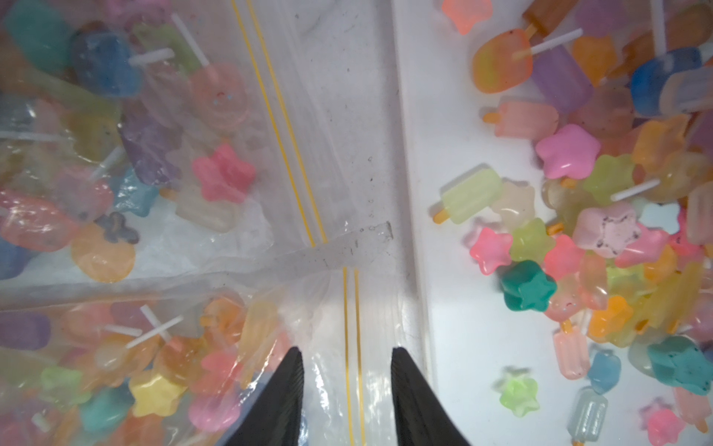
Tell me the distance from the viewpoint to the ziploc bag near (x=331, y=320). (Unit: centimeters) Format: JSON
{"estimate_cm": 13.3}

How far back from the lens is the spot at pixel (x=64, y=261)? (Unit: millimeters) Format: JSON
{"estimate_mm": 116}

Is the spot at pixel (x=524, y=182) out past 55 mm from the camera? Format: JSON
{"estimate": true}

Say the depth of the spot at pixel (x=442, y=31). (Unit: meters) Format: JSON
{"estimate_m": 0.108}

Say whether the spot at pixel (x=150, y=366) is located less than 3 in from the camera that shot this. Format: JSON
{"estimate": false}

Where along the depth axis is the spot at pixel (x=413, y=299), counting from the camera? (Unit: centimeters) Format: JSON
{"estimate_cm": 13.1}

